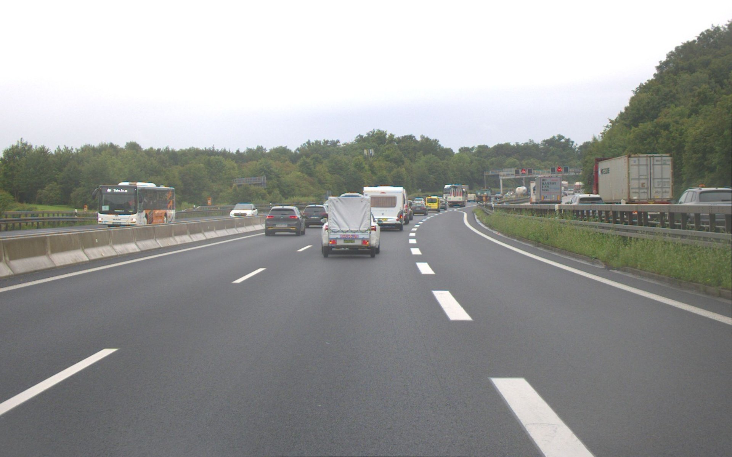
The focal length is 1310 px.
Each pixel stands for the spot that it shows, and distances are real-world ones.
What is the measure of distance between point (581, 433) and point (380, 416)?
5.10ft

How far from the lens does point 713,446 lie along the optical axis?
839 cm

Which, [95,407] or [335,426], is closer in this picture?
[335,426]

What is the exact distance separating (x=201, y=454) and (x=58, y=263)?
23178mm

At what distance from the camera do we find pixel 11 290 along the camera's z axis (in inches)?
920

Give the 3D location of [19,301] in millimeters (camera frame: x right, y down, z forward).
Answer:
(-5391, 1212, 20470)

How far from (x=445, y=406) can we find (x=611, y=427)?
1.46 meters

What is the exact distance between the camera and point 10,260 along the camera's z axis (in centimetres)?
2711

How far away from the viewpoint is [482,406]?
33.0 ft

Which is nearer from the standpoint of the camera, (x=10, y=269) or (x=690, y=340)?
(x=690, y=340)

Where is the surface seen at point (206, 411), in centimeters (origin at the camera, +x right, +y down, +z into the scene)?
(-116, 138, 967)

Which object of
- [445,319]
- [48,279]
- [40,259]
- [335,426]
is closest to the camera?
[335,426]

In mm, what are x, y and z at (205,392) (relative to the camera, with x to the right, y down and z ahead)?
(-1289, 1373, 10670)

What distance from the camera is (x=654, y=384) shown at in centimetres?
1125

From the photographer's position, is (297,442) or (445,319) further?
(445,319)

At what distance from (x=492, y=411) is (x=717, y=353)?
496cm

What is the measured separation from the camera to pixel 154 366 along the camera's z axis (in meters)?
12.4

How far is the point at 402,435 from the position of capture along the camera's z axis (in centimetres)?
878

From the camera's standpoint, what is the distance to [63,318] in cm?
1782

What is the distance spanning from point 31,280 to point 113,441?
18.5 meters

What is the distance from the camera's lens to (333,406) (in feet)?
32.9

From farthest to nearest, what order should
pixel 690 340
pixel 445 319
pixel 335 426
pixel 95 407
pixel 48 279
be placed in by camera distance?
pixel 48 279
pixel 445 319
pixel 690 340
pixel 95 407
pixel 335 426

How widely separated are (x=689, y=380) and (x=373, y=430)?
12.9 ft
